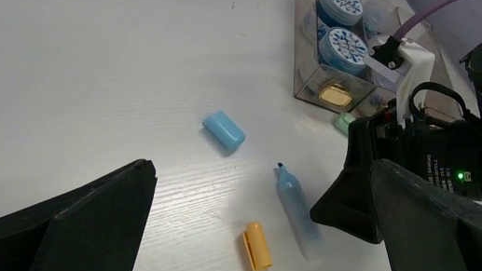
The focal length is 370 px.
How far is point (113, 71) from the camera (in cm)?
36.0
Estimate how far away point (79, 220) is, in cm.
9.6
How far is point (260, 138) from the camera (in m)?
0.400
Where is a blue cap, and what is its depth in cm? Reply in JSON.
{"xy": [218, 123], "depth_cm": 36.4}
